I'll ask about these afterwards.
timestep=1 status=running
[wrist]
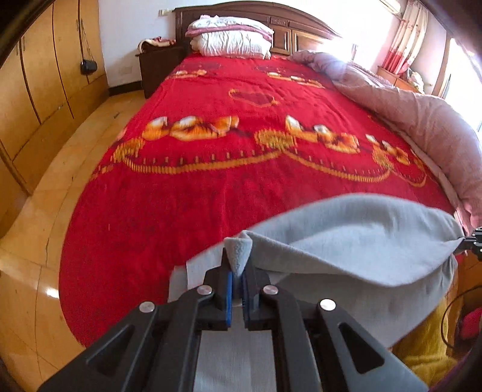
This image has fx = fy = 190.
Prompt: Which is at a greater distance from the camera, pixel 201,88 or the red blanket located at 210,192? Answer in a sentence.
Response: Of pixel 201,88 and the red blanket located at 210,192, the more distant from the viewpoint is pixel 201,88.

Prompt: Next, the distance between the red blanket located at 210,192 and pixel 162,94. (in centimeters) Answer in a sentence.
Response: The vector from the red blanket located at 210,192 to pixel 162,94 has a length of 48.4 cm.

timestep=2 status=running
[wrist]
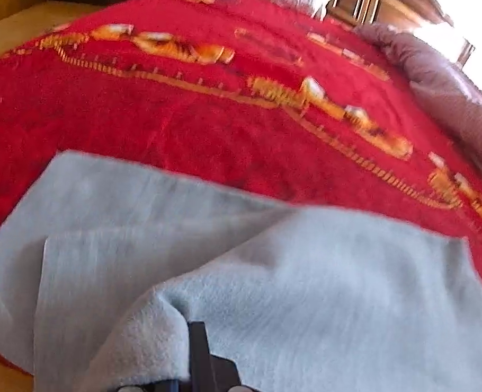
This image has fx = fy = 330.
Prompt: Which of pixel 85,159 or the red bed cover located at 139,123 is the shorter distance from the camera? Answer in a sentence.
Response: Checking pixel 85,159 against the red bed cover located at 139,123, the one with less depth is pixel 85,159.

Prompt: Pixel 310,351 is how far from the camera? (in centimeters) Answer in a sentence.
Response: The camera's distance to pixel 310,351 comes out to 15.8 cm.

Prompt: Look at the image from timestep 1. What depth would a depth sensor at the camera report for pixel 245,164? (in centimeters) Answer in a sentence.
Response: Pixel 245,164 is at a depth of 28.0 cm.

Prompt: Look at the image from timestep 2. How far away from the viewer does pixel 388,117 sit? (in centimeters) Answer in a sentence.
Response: Along the camera's viewing axis, pixel 388,117 is 56.8 cm out.

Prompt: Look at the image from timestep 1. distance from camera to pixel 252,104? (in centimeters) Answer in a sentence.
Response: Measured from the camera, pixel 252,104 is 44.0 cm away.

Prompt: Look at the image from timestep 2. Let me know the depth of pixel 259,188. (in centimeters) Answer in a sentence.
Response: Looking through the camera, pixel 259,188 is about 24.6 cm away.

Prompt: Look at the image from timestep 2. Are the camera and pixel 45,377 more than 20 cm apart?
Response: No.

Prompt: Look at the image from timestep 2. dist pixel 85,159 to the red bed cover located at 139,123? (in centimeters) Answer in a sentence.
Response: The vector from pixel 85,159 to the red bed cover located at 139,123 has a length of 6.6 cm.

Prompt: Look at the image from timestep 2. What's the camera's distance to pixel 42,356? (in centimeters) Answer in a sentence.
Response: Relative to the camera, pixel 42,356 sits at a depth of 11.0 cm.

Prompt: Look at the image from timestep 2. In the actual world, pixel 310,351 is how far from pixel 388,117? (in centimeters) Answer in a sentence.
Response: The Euclidean distance from pixel 310,351 to pixel 388,117 measures 53.6 cm.

